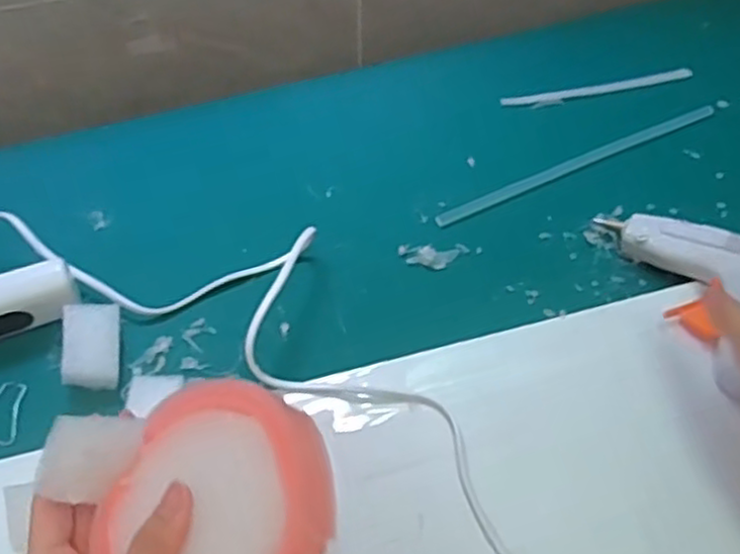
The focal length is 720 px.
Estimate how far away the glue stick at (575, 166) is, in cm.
57.1
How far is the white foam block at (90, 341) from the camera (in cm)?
43.9
